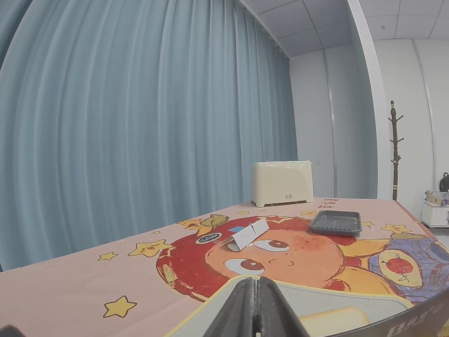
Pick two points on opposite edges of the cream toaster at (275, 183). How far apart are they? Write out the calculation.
True span ≈ 23.1 cm
Endpoints: (252, 184), (312, 182)
Span in pixels = √((312 - 252)² + (184 - 182)²) = 60 px
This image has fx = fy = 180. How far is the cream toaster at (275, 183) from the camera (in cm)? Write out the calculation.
Depth = focal length · true span / span in pixels = 180 · 23.1 / 60 = 69.3 cm
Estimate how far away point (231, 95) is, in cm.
144.0
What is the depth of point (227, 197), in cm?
146.1
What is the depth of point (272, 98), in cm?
211.6
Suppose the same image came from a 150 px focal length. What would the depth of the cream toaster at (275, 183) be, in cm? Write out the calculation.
Depth = focal length · true span / span in pixels = 150 · 23.1 / 60 = 57.8 cm
